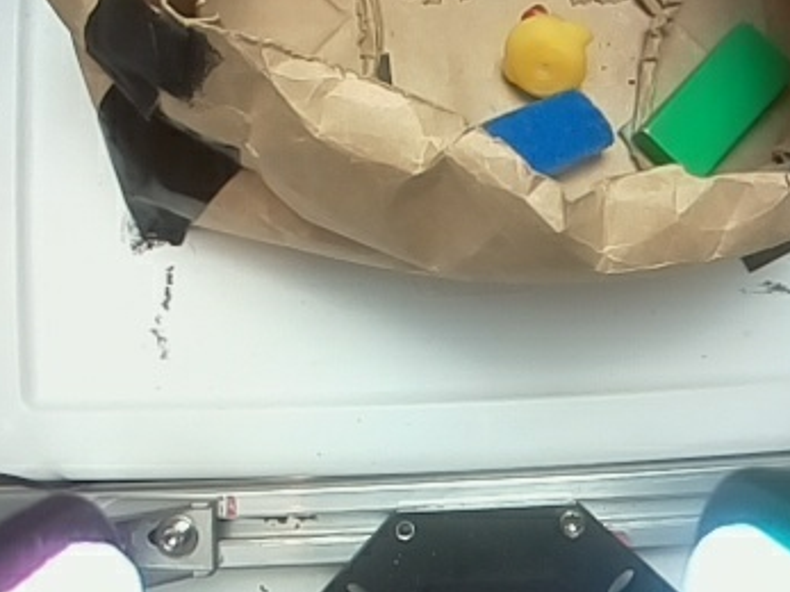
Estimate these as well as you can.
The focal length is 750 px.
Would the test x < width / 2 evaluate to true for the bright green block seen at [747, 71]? no
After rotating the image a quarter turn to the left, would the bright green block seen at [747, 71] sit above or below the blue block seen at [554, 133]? above
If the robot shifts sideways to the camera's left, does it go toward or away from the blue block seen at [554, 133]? away from
